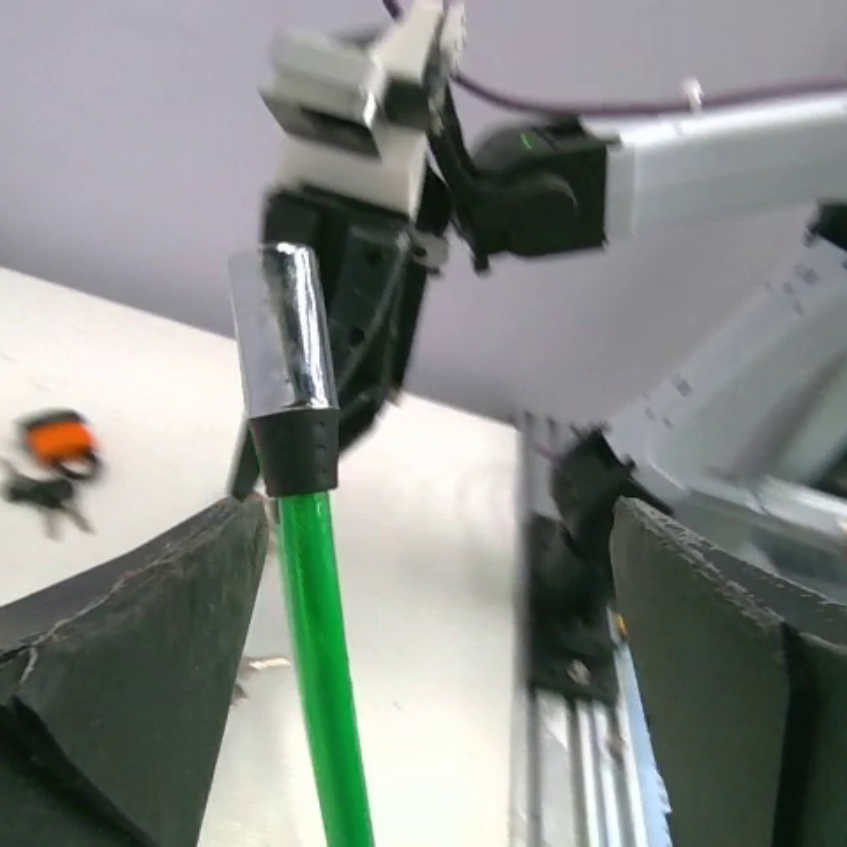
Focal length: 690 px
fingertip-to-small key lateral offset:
Left 0.278 metres
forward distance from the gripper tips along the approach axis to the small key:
0.198 metres
